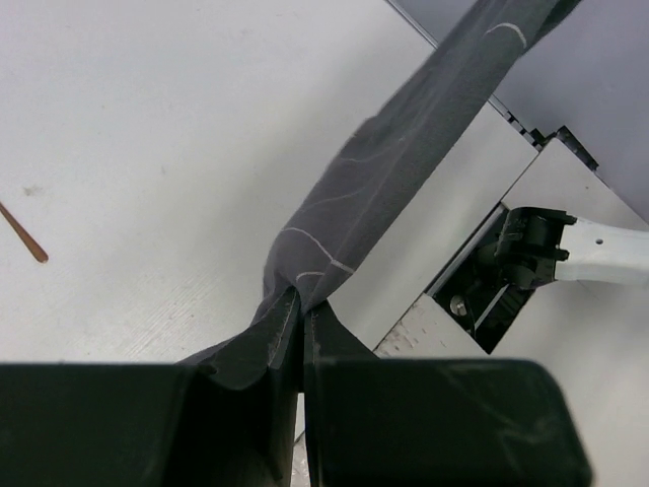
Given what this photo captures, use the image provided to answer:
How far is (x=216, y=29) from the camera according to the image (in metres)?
0.585

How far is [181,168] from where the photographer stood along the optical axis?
0.521 m

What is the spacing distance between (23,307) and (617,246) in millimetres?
654

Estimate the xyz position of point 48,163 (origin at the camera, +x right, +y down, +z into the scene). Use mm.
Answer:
(-337, -107, 485)

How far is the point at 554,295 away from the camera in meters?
0.597

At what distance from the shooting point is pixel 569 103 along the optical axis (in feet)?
2.082

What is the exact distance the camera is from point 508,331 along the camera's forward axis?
1.856ft

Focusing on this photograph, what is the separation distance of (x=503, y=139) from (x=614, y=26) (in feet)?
0.641

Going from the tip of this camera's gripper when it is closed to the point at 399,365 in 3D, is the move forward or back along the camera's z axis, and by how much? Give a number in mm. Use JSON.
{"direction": "back", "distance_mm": 115}

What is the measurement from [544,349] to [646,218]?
0.314 m

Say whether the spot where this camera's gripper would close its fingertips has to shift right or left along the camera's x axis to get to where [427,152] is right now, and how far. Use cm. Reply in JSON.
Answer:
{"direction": "right", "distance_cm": 4.2}

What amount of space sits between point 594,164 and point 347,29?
474 millimetres

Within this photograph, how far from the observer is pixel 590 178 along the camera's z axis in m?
0.670

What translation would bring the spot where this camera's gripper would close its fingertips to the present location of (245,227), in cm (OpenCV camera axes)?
(-9.2, -4.6, 37.1)

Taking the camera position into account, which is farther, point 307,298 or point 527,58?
point 527,58

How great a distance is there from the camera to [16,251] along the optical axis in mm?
453

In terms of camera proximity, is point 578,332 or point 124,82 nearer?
point 124,82

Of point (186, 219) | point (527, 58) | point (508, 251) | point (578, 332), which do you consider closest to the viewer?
point (508, 251)

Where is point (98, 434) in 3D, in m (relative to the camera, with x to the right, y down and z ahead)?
(-0.017, 0.014, 0.031)

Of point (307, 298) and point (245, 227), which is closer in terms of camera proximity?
point (307, 298)

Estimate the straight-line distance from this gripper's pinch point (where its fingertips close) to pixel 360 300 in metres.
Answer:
0.390

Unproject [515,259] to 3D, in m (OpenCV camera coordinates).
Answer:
(0.230, 0.011, 0.464)

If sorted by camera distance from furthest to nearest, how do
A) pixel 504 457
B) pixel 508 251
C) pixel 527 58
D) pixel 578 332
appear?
pixel 527 58 > pixel 578 332 > pixel 508 251 > pixel 504 457

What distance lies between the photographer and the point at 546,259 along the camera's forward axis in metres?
0.436

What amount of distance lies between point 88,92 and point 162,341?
0.342 m

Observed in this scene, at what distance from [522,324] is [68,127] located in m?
0.676

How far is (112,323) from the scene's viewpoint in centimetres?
45.7
